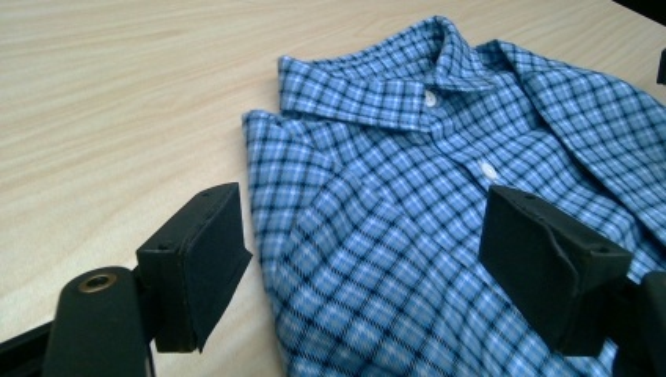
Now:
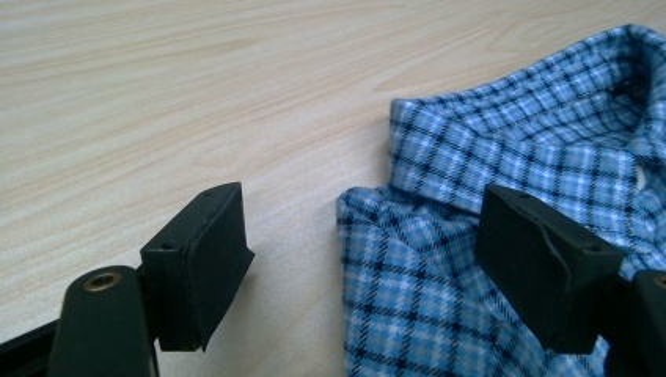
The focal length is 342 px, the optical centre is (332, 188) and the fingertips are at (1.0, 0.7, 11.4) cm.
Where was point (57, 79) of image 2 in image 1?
[27, 56]
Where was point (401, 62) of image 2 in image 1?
[292, 43]
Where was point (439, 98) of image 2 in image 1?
[314, 61]
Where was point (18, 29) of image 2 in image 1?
out of view
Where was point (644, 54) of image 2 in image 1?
[443, 32]
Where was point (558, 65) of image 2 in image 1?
[395, 41]
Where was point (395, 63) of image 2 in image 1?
[287, 44]
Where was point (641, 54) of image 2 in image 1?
[443, 33]
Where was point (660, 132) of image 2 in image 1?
[441, 71]
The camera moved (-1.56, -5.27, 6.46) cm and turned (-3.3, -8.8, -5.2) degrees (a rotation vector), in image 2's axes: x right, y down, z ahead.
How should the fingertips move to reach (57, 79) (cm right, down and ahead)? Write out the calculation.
Same point in image 1: (27, 56)
Lens distortion: small
Without the rotation = (27, 56) rotated by (3.3, 8.8, 5.2) degrees = (117, 26)
Parallax in x = 117 − 57 = 60 px
Pixels from centre = 117 − 332 = -215 px
Depth = (focal length × move right − pixels from centre × move ahead) / parallax = (342 × (-1.56) − (-215) × 6.46) / 60 = (-533.52 − (-1388.9)) / 60 = 855.38 / 60 = 14.3 cm
Right of the camera ≈ -11.7 cm
Down from the camera ≈ -4.6 cm
From the fingertips = (right, down, depth) − fingertips = (-11.7, -4.6, 14.3) − (1.0, 0.7, 11.4) = (-12.7, -5.3, 2.9) cm
Would the fingertips close on that exact spot? no
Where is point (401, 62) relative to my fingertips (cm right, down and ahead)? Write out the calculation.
Same point in image 1: (292, 43)
Lens distortion: small
Without the rotation = (292, 43) rotated by (3.3, 8.8, 5.2) degrees = (359, 19)
Parallax in y = 19 − 62 = -43 px
Pixels from centre = 19 − 188 = -169 px
Depth = (focal length × move down − pixels from centre × move ahead) / parallax = (342 × (-5.27) − (-169) × 6.46) / (-43) = (-1802.34 − (-1091.74)) / (-43) = -710.6 / (-43) = 16.5 cm
Right of the camera = (x − centre x) × depth / focal length = (401 − 332) × 16.5 / 342 = 3.3 cm
Down from the camera = (y − centre y) × depth / focal length = (62 − 188) × 16.5 / 342 = -6.1 cm
From the fingertips = (right, down, depth) − fingertips = (3.3, -6.1, 16.5) − (1.0, 0.7, 11.4) = (2.3, -6.8, 5.1) cm
Would the fingertips close on that exact spot? no
